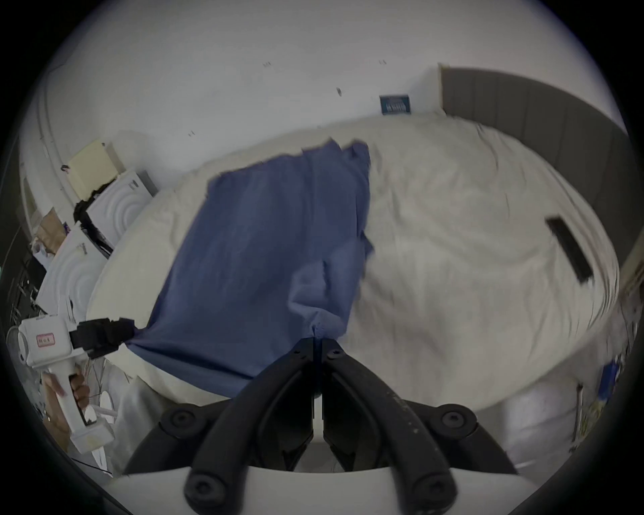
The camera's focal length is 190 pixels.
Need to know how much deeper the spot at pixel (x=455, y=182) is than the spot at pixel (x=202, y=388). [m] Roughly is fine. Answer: I'd say 0.13 meters.
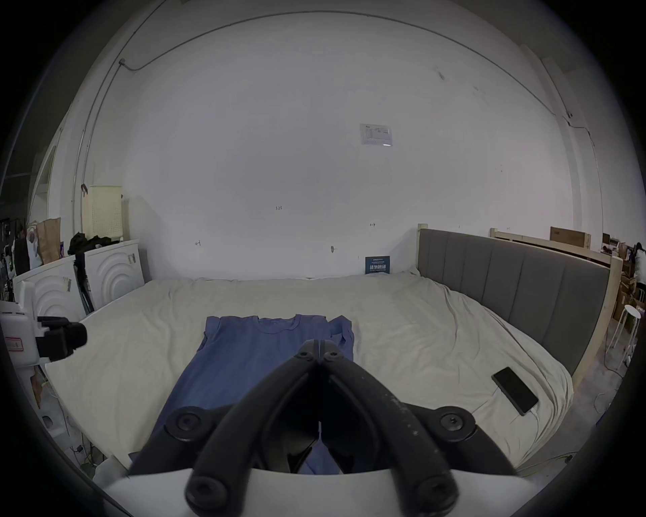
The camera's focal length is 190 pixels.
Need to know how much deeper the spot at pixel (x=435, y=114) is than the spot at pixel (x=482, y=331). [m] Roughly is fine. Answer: I'd say 0.61 meters.
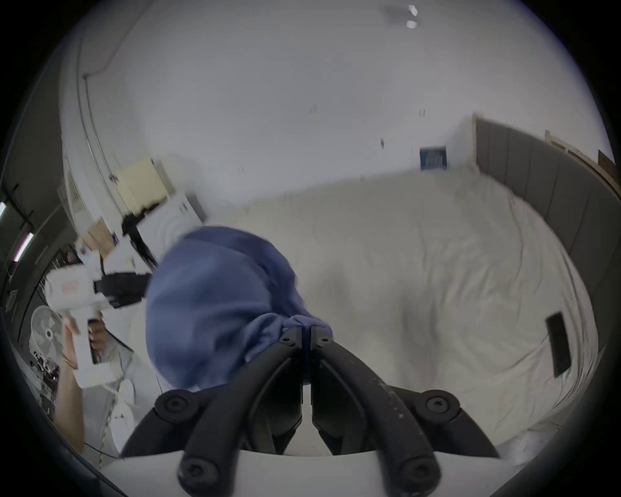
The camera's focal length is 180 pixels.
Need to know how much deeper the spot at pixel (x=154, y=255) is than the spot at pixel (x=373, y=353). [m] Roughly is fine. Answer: I'd say 0.71 meters.
